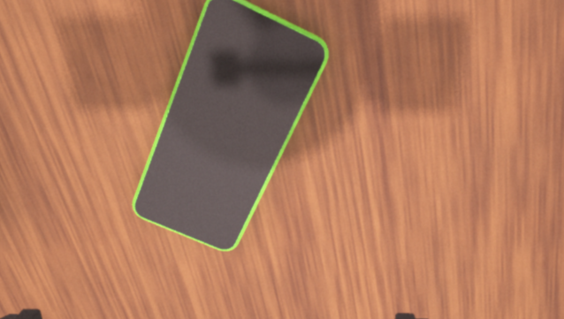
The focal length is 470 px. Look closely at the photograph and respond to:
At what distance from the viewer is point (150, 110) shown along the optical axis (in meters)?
0.288

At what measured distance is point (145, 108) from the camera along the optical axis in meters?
0.287

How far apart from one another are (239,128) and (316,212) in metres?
0.076

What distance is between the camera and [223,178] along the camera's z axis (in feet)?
0.959

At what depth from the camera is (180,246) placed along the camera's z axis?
1.054 ft

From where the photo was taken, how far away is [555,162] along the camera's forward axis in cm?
28.5

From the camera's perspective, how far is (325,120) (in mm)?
284

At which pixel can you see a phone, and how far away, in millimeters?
(228, 120), 279 millimeters

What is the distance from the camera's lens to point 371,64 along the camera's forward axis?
0.887ft

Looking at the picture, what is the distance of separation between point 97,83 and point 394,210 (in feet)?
0.654

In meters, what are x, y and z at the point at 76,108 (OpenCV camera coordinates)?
(-0.124, -0.031, 0.290)

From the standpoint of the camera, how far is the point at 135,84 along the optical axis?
0.927ft

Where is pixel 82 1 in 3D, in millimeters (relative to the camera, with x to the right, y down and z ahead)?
(-110, -87, 267)
